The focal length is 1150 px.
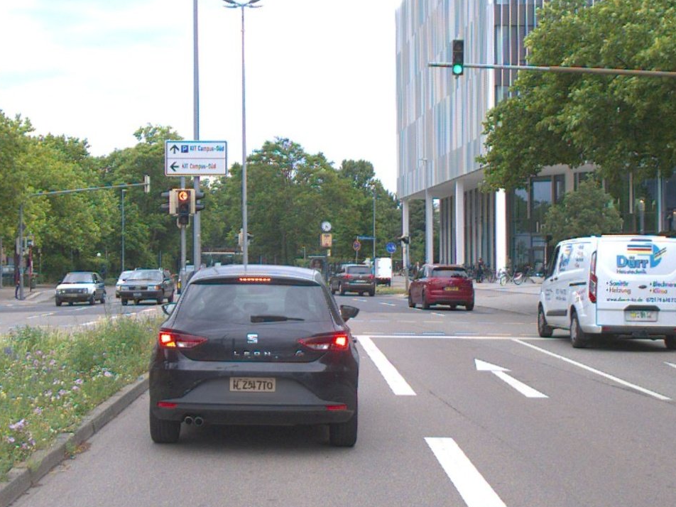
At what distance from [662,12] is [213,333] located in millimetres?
25835

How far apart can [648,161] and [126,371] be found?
2308 cm

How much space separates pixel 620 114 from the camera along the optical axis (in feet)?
110

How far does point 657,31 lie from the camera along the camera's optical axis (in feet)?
97.1

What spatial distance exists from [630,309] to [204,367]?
1286 cm

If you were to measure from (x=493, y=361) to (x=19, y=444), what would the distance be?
10.8m

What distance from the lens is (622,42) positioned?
1226 inches

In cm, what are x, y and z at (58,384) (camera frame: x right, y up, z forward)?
(-272, -121, 1102)

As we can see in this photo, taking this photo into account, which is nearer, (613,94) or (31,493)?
(31,493)

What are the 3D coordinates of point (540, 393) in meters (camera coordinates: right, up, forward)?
(2.38, -1.57, 13.62)

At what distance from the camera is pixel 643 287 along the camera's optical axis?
20.0 meters

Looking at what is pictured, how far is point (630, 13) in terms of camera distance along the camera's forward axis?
31079 millimetres

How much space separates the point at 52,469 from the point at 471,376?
8277 millimetres

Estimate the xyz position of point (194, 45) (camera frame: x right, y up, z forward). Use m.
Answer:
(-4.03, 5.59, 32.15)

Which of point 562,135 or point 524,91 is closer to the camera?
point 562,135

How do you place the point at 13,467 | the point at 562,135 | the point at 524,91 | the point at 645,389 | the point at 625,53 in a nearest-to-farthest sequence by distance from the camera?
the point at 13,467 → the point at 645,389 → the point at 625,53 → the point at 562,135 → the point at 524,91

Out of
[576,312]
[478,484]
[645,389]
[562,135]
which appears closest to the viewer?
[478,484]

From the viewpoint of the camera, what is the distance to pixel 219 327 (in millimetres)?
8622

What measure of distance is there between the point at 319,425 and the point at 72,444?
1898 millimetres

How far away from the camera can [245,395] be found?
8518mm

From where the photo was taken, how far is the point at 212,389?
8.54 meters

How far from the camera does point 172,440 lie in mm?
8939

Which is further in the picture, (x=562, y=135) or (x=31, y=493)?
(x=562, y=135)
